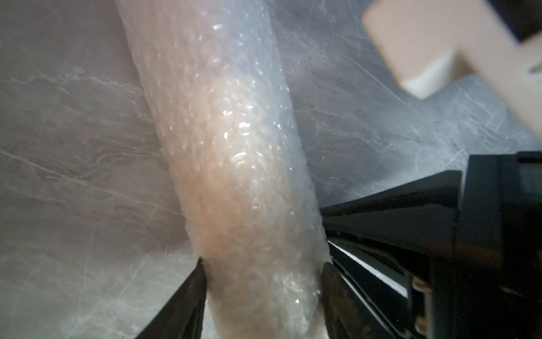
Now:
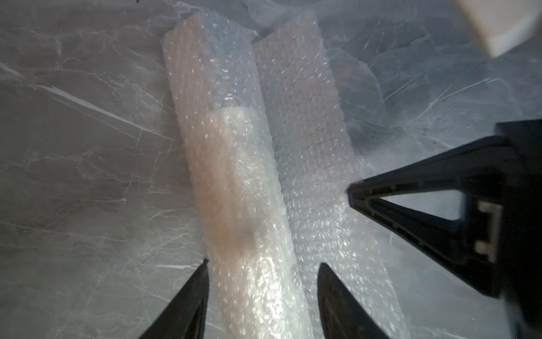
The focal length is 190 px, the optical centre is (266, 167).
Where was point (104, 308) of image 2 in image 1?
[145, 300]
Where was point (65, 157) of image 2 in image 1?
[119, 83]
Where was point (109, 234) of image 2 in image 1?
[166, 202]
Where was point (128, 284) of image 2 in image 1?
[181, 273]
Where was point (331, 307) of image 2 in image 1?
on the gripper
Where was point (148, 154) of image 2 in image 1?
hidden
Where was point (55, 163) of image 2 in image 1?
[103, 89]
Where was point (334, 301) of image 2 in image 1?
on the gripper
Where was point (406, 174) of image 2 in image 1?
moved
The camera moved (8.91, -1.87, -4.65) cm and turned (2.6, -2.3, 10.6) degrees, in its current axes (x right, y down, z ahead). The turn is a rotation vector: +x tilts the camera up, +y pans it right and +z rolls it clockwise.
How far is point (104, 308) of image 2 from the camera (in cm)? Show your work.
Match in image 1: (145, 300)
Lens distortion: small, but non-square pixels can throw off triangulation
Depth by eye ≈ 17.1 cm
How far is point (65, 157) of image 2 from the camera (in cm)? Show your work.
Match in image 1: (119, 83)
Lens distortion: small, but non-square pixels can throw off triangulation
Depth by eye ≈ 17.6 cm
